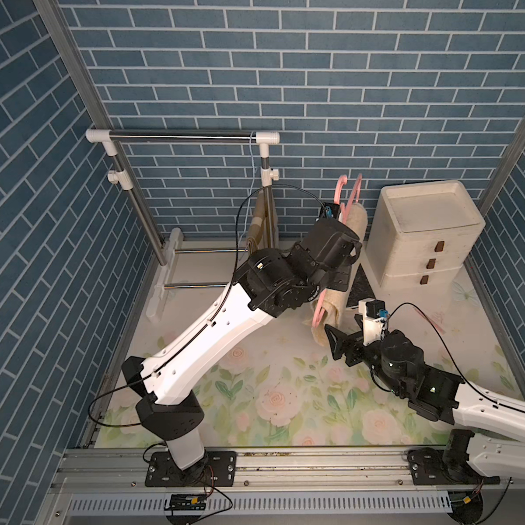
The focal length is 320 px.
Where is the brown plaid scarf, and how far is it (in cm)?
(265, 221), 93.9 cm
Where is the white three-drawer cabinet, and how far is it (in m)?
(421, 235), 0.909 m
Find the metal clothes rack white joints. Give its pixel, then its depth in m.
(167, 256), 1.129 m
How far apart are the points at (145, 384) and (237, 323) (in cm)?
14.4
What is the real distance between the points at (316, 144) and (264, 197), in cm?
25.0
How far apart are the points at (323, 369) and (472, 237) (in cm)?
58.4
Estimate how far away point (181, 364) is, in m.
0.41
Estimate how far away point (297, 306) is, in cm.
44.4
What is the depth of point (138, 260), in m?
1.13
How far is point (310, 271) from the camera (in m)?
0.44
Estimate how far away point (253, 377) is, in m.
0.90
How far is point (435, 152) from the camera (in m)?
1.00
